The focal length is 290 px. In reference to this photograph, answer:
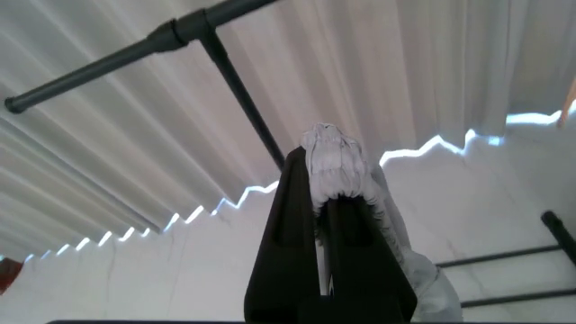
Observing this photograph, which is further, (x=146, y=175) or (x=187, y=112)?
(x=146, y=175)

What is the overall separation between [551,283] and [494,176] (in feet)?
1.457

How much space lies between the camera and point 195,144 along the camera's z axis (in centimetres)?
140.2

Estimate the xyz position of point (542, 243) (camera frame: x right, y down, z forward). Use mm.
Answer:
(909, 283, 1028)

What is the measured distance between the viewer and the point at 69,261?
6.254ft

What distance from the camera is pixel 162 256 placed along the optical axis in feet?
5.407

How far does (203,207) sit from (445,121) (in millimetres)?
1333

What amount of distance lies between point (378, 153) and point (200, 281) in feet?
3.624

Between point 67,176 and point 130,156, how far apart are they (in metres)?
0.370

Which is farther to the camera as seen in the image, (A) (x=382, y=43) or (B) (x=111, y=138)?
(B) (x=111, y=138)

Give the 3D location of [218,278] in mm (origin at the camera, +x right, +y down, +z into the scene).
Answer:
(-338, 567, 1435)

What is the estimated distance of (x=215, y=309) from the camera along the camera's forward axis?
1.340 m

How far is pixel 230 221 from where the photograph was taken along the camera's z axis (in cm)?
162.6

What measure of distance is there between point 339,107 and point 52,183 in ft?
4.898

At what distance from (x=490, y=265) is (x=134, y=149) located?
156.1 cm

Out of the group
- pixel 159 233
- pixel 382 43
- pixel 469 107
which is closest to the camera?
pixel 382 43

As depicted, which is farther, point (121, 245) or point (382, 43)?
point (121, 245)

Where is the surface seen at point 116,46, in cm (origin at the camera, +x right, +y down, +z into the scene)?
(-61.4, -42.5, 103.9)

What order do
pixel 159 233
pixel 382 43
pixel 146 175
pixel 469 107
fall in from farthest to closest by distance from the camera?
pixel 159 233 → pixel 146 175 → pixel 469 107 → pixel 382 43

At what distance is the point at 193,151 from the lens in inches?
56.29

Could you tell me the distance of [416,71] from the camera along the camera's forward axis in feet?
3.766

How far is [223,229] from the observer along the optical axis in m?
1.613

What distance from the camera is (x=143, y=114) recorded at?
124.7 centimetres
